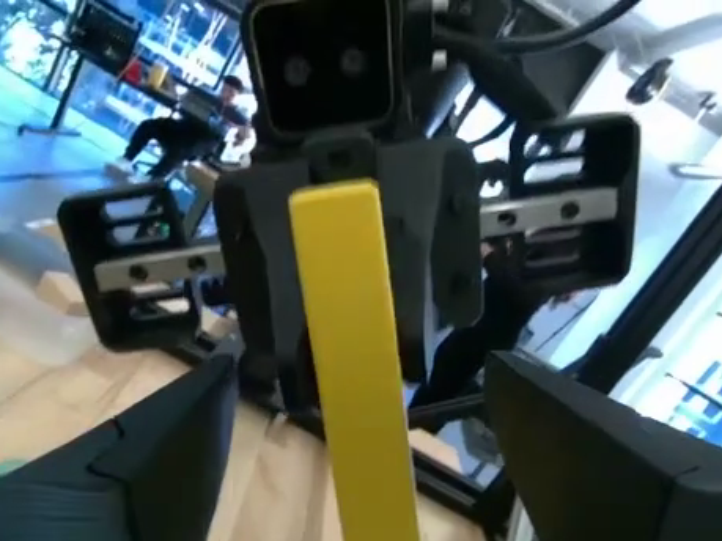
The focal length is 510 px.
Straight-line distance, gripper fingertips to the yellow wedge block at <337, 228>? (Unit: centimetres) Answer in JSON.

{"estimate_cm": 3.8}

